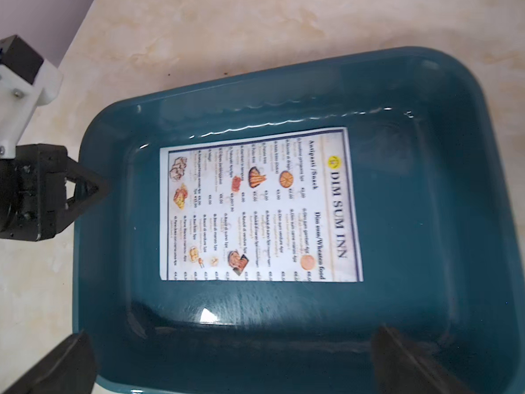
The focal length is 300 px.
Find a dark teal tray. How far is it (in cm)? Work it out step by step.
Pixel: (471, 218)
Opposite edges: (74, 250), (515, 226)
Size in the image = sqrt((515 - 74)**2 + (250 - 226)**2) = 442 px
Actual size ~ 36.4 cm
Distance = focal length * actual size / size in the image = 300 * 36.4 / 442 = 24.7 cm
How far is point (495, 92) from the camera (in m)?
0.282
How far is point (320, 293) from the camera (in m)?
0.287
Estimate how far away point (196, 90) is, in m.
0.295
